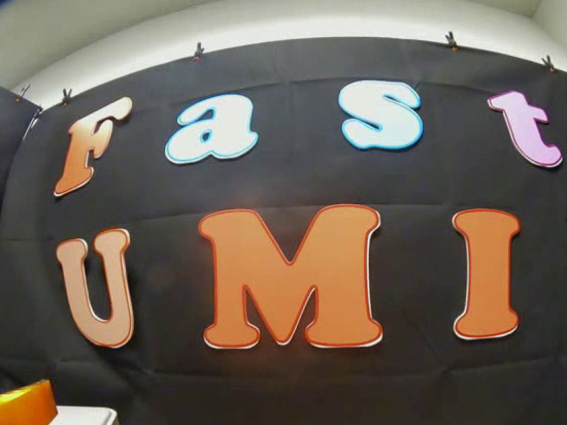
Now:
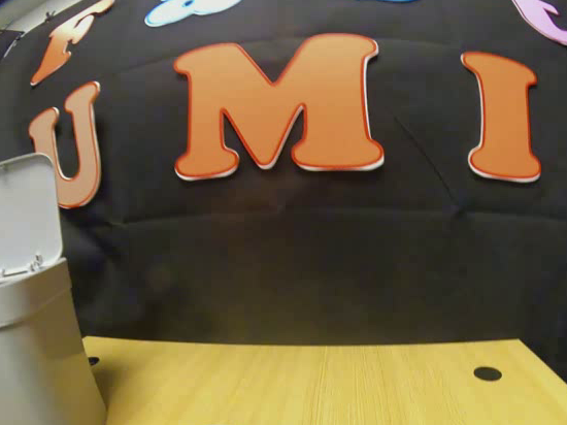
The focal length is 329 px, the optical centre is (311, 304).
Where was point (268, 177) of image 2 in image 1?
[284, 350]
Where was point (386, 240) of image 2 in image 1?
[382, 399]
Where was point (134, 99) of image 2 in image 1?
[161, 254]
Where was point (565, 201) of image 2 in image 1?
[539, 342]
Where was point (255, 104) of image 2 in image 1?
[273, 283]
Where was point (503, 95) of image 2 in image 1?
[489, 256]
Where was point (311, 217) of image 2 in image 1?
[321, 382]
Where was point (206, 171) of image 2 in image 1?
[231, 343]
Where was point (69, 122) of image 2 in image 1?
[99, 263]
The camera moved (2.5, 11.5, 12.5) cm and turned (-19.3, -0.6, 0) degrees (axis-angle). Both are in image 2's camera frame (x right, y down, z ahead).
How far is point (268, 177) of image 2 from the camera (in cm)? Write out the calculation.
Same point in image 1: (284, 350)
Lens distortion: too large to triangulate
Estimated depth ≈ 48.1 cm
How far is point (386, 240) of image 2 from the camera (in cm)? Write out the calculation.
Same point in image 1: (382, 399)
Lens distortion: too large to triangulate
Estimated depth ≈ 51.6 cm
